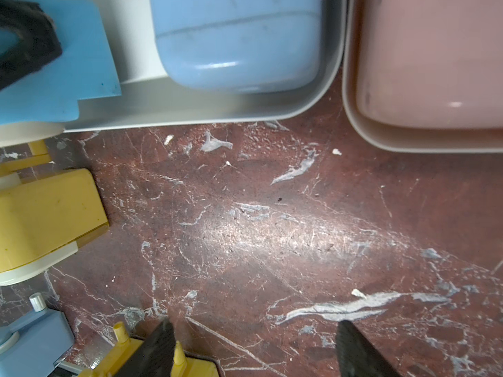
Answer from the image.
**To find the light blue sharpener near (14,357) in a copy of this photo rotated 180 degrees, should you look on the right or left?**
right

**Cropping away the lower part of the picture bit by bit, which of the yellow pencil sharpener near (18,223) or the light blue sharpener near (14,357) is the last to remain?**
the yellow pencil sharpener

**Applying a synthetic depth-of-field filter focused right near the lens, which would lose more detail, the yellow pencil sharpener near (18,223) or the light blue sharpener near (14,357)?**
the light blue sharpener

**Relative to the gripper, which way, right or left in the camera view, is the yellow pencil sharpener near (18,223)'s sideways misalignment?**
left

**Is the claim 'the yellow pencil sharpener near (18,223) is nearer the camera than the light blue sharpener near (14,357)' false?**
no

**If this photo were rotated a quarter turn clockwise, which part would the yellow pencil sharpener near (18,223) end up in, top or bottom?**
top

